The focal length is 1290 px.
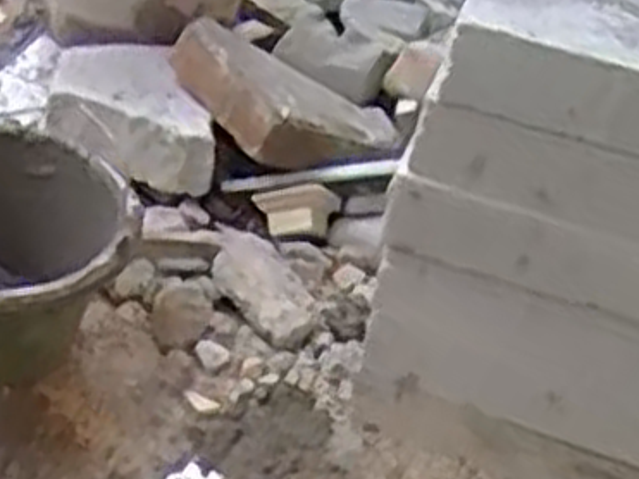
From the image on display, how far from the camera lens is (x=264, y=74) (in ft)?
5.03

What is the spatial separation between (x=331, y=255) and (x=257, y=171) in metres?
0.13

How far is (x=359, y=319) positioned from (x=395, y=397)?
0.438 feet

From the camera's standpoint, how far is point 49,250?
122.5 centimetres

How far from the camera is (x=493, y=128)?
1.04m

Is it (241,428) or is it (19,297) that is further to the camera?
(241,428)

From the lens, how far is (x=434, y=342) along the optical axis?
119.5cm

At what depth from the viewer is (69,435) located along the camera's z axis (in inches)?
46.53

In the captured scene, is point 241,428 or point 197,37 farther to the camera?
point 197,37

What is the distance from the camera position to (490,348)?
3.876ft

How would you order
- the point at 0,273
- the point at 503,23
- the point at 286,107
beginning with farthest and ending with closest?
the point at 286,107 → the point at 0,273 → the point at 503,23

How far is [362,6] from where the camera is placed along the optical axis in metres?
1.84

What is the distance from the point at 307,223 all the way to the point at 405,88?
0.28 m

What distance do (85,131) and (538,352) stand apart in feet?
1.85

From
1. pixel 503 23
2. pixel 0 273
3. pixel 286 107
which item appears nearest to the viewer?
pixel 503 23

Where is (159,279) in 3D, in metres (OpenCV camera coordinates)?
(-0.169, 0.043, 1.357)

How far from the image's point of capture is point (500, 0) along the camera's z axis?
105.5 cm

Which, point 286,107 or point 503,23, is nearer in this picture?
point 503,23

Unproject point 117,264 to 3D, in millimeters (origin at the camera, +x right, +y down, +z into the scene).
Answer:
(-179, 22, 1139)

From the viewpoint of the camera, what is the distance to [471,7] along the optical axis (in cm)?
105.2

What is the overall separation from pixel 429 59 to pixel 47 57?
49.0 cm

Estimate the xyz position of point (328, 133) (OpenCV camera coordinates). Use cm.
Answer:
(0.9, -11.9, 144.1)

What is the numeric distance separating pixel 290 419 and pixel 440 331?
0.18 metres
